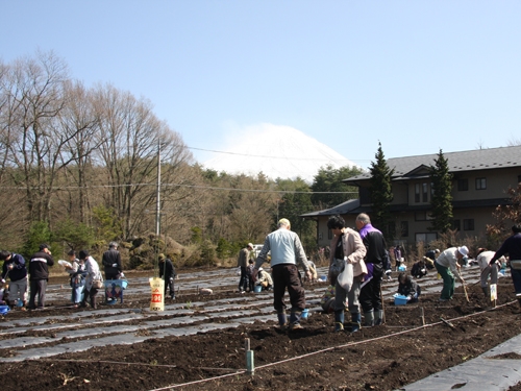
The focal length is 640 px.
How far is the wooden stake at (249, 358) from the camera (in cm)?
650.8
